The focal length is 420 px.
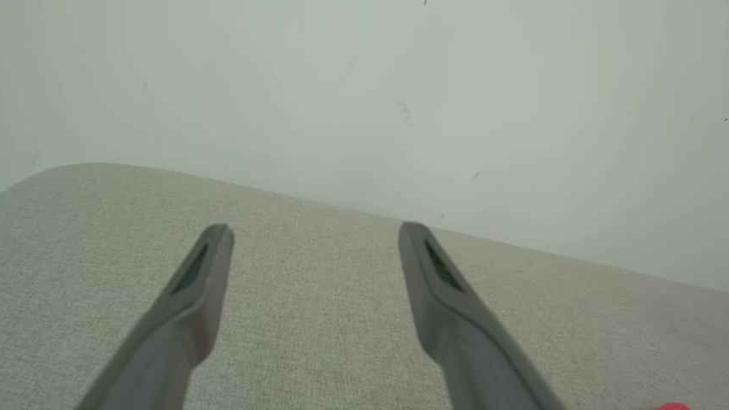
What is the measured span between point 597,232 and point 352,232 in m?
0.632

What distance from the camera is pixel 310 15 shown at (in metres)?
0.617

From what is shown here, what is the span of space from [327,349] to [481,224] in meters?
0.612

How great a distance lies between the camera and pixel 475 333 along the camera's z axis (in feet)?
0.250

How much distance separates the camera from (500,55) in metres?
0.682

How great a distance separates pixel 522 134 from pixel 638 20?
237 mm

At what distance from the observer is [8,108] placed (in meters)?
0.630

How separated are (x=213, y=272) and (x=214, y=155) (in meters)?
0.674

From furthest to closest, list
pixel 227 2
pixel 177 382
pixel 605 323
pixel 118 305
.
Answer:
pixel 227 2, pixel 605 323, pixel 118 305, pixel 177 382

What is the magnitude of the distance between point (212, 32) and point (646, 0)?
0.664m

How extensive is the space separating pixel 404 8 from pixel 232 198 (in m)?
0.404

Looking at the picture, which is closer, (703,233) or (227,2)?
(227,2)

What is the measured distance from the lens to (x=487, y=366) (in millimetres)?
71

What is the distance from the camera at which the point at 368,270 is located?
366mm

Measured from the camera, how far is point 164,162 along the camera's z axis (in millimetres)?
704

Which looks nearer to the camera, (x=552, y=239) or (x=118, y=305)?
(x=118, y=305)

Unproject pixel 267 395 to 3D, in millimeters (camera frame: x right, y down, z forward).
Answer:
(-54, 105, 234)

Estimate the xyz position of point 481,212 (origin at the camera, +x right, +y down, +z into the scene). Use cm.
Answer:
(21.1, 1.2, 82.0)

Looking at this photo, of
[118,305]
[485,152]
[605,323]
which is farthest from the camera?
[485,152]

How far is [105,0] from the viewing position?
0.570 meters

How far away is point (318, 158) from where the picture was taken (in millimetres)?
730

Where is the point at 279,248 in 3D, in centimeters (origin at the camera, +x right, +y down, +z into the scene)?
(-7.4, 3.7, 36.0)

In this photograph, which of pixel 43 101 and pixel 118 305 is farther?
pixel 43 101
